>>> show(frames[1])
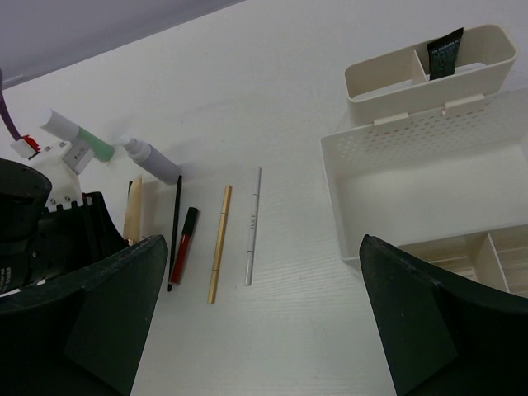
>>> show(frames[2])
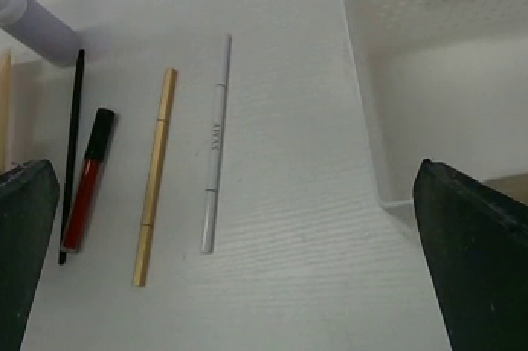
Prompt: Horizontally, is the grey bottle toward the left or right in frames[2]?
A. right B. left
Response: B. left

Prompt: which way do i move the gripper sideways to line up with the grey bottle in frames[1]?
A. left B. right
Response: A. left

